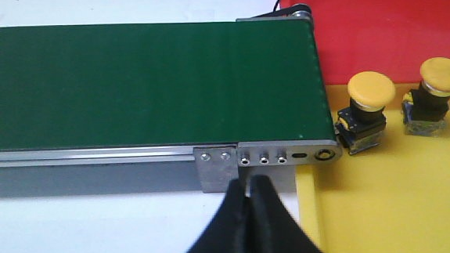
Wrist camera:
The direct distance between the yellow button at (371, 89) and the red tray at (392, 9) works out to 24.1 centimetres.
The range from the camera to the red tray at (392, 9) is 50.9 centimetres.
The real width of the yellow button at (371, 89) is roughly 3.7 centimetres.
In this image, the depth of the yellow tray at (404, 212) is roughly 32.5 centimetres.
